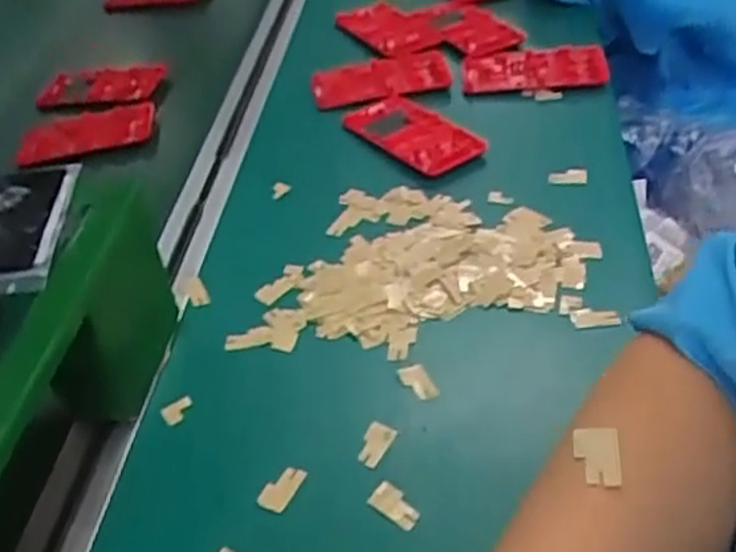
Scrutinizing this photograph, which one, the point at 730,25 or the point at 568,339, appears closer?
the point at 568,339

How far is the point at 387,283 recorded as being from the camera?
54.7 cm

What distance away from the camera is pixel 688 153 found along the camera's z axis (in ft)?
2.98

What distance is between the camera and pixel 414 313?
1.719ft

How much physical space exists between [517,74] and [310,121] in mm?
189

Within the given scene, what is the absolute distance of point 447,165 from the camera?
2.106ft

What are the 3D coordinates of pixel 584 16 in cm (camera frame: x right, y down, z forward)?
(23.8, -28.7, 91.8)

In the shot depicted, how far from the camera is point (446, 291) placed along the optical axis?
537 mm

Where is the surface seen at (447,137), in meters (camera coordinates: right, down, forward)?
(0.064, -0.111, 0.661)

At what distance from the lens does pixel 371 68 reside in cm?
77.3

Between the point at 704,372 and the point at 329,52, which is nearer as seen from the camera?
the point at 704,372

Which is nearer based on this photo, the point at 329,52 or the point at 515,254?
the point at 515,254

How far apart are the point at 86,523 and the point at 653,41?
0.73m

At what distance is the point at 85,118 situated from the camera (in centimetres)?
74.4

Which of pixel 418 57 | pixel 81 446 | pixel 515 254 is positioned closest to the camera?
pixel 81 446

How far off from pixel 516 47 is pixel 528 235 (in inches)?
11.36

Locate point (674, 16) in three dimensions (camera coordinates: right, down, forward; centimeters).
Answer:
(30.3, -25.7, 82.8)

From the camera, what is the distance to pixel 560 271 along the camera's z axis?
54.1 cm

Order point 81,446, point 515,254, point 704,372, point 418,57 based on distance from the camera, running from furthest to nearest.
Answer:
point 418,57
point 515,254
point 81,446
point 704,372

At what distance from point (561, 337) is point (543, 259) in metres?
0.07

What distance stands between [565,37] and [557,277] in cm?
49.2

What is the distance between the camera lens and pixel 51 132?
2.461 feet

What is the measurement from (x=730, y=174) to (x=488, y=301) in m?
0.49
